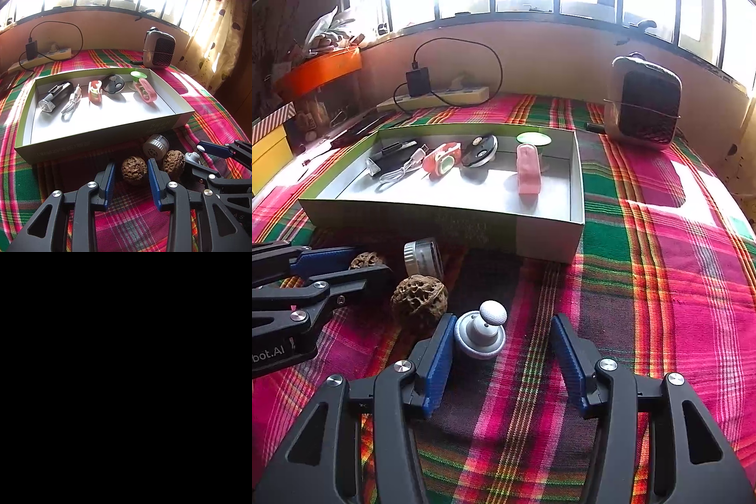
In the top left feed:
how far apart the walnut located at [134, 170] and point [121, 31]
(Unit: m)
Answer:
0.575 metres
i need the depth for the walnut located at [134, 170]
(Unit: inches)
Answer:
4.2 inches
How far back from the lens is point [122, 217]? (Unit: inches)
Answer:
3.6 inches
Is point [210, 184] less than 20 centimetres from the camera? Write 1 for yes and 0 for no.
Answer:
1
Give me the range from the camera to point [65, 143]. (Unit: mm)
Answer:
104 millimetres
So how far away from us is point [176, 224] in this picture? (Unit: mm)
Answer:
40 millimetres
